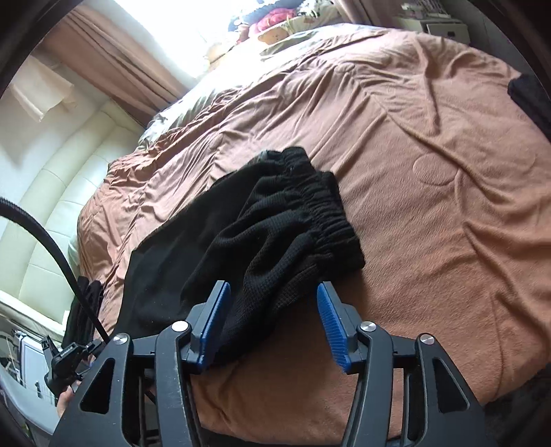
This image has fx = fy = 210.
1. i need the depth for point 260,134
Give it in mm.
Roughly 425 millimetres from the viewpoint.
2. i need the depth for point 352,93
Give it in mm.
Roughly 323 millimetres from the viewpoint.
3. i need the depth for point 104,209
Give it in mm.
Roughly 667 millimetres from the viewpoint.
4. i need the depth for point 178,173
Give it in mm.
Roughly 563 millimetres from the viewpoint.
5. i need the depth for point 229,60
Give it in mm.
Roughly 1076 millimetres from the viewpoint.
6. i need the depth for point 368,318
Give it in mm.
Roughly 156 millimetres from the viewpoint.
